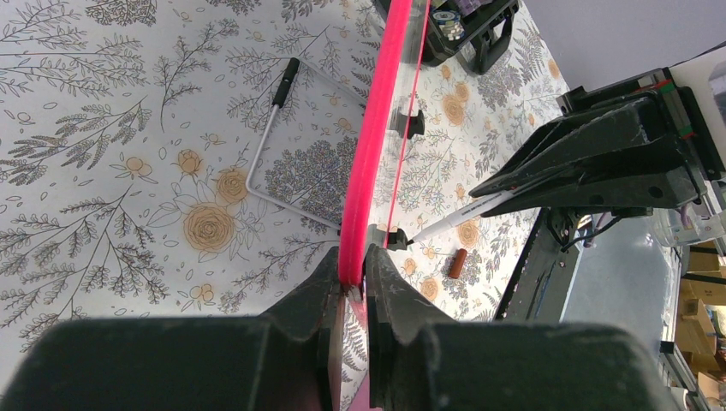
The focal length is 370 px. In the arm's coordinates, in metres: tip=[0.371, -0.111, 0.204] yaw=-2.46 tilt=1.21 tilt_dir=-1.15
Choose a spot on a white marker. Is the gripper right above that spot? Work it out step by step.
White marker: pixel (490, 200)
Where the gripper would land: (229, 280)
Error right in the image ≈ 0.131 m
Error up in the image ≈ 0.052 m
Image right, in the arm's axes = (cos(yaw), sin(yaw)) = (cos(-2.46), sin(-2.46)) = (-0.777, -0.630)
Image up, in the arm's axes = (-sin(yaw), cos(yaw)) = (0.630, -0.777)
Move = error right × image right + error up × image up = 0.131 × (-0.777, -0.630) + 0.052 × (0.630, -0.777) = (-0.069, -0.123) m
Goal = tip + move = (0.371, -0.111) + (-0.069, -0.123) = (0.302, -0.234) m
Length of the move = √((-0.069)² + (-0.123)²) = 0.141 m
Lined up (within 0.02 m)? 0.141 ≥ 0.02, so no
